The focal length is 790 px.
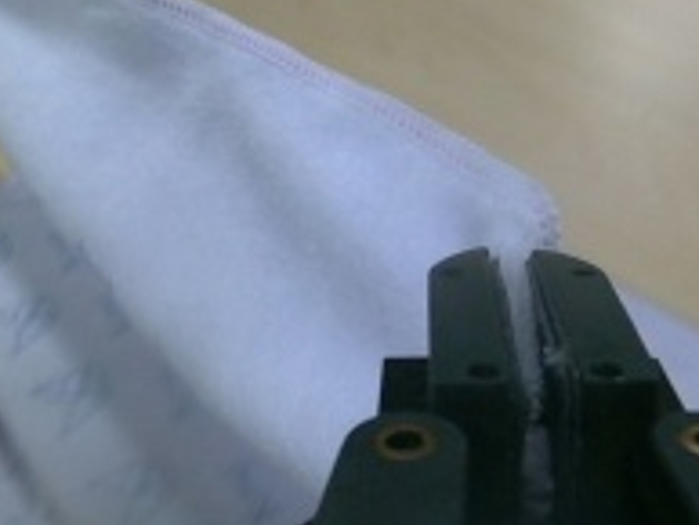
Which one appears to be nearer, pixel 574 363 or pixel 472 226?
pixel 574 363

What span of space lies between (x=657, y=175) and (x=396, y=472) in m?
0.292

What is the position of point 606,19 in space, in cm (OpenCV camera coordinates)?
(13.6, -12.9, 40.4)

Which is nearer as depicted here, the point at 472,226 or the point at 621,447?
the point at 621,447

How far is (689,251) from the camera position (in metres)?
0.292

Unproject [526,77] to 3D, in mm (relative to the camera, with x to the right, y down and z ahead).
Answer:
(89, -92, 386)

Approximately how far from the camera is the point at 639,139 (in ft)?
1.114

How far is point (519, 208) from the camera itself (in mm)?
125

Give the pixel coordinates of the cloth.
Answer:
[219,251]

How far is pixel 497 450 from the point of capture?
7.6 cm

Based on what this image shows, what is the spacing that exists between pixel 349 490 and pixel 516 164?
299mm

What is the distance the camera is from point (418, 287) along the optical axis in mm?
136

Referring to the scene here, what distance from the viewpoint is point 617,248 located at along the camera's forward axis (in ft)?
0.990

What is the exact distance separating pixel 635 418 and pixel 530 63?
0.346m

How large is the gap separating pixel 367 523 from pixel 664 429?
29 mm

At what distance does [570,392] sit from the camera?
0.252ft

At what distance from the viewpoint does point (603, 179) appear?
328mm

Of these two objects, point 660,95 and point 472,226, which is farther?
point 660,95
